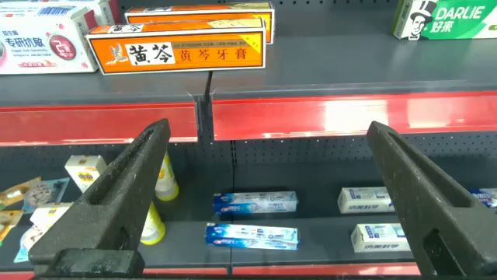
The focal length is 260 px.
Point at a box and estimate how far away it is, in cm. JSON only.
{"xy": [218, 45], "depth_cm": 28.7}
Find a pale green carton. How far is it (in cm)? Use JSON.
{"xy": [443, 19], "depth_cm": 34.7}
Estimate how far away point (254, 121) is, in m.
0.267
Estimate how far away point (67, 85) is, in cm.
28.2
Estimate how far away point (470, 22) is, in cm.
35.2
